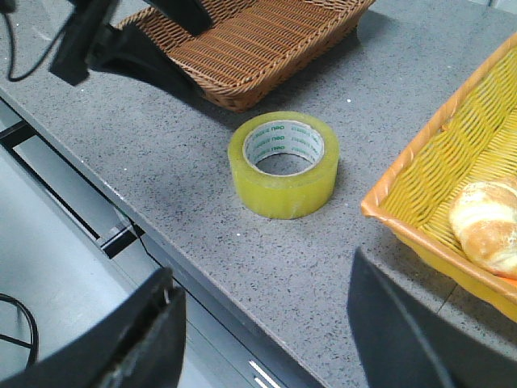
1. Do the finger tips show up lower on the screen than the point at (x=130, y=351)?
No.
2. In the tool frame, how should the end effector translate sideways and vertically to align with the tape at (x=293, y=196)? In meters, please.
Right: 0.030 metres / down: 0.068 metres.
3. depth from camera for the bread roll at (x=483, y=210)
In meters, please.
0.317 metres.
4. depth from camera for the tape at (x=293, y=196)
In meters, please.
0.368 metres.
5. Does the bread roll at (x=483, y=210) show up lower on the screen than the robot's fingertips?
No.
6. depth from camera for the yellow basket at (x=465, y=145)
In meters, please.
0.408 metres.
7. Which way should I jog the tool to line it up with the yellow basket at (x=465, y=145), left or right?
Right.
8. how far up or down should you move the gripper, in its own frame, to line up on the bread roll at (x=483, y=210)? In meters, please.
Down: 0.059 metres.
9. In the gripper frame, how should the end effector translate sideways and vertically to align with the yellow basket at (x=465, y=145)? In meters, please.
Right: 0.208 metres / down: 0.035 metres.
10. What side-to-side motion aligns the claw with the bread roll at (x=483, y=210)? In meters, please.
Right: 0.175 metres.
